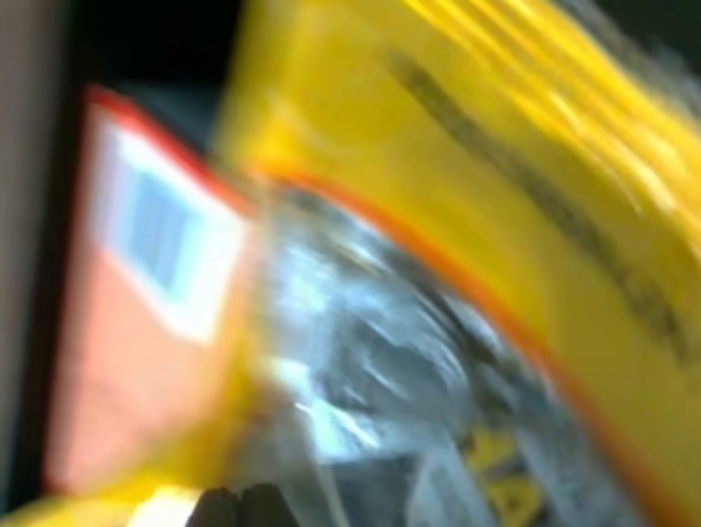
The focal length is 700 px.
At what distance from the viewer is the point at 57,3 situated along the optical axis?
0.273 meters

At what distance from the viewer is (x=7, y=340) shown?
14.30 inches

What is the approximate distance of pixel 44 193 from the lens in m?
0.307

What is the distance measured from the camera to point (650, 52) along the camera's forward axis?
145 mm

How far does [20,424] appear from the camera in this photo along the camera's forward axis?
1.220 feet

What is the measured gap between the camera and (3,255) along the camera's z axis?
347 millimetres

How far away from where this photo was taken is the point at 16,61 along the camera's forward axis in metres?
0.303

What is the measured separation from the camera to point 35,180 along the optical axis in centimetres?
31.0

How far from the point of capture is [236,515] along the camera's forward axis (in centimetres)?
8.0
